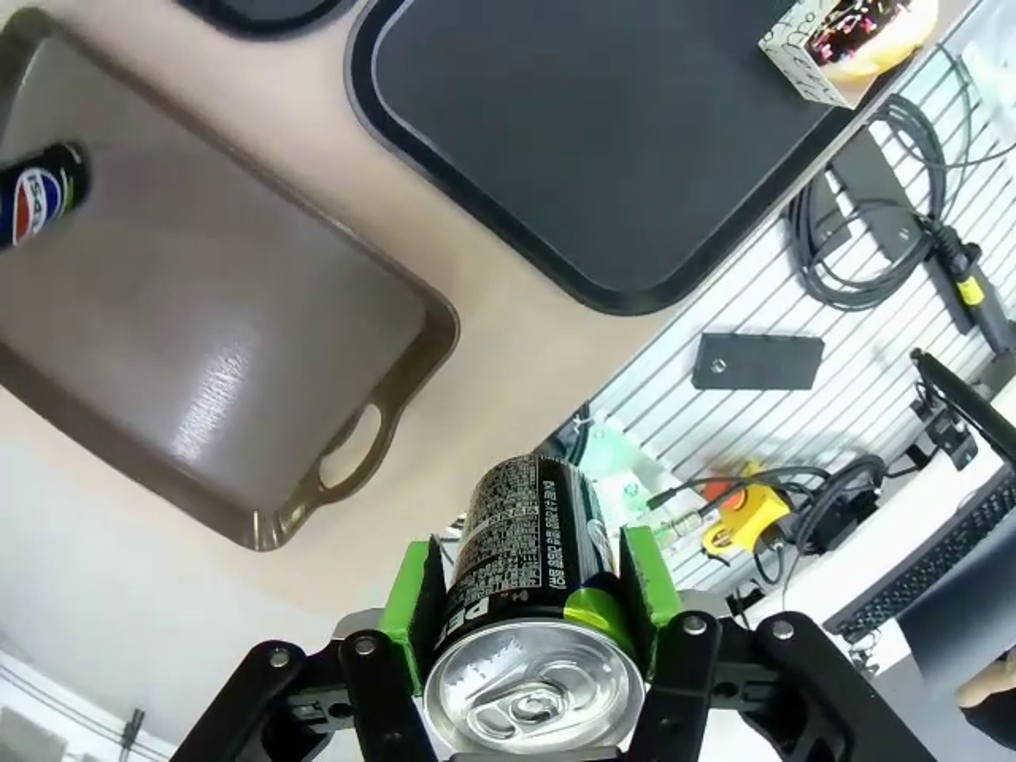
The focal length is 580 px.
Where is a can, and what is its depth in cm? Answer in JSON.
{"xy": [534, 675], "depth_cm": 11.4}
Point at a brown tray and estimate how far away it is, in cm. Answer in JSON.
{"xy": [196, 324], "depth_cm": 35.9}
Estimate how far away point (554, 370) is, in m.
0.400
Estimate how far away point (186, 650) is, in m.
1.884
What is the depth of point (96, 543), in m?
1.568
